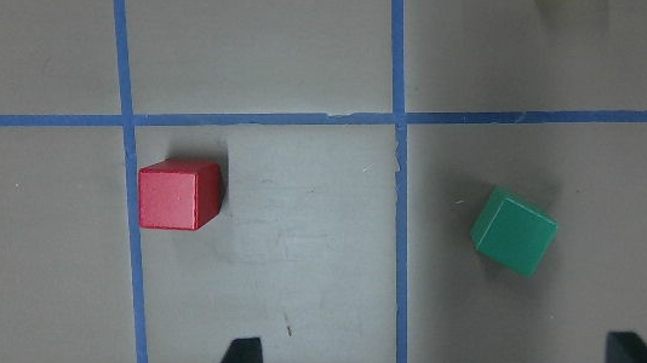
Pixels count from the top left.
The red block at [179, 191] is, relative to the gripper in this image, on the left.
The photo shows the red block at [179, 191], relative to the green cube at [513, 234], on the left.
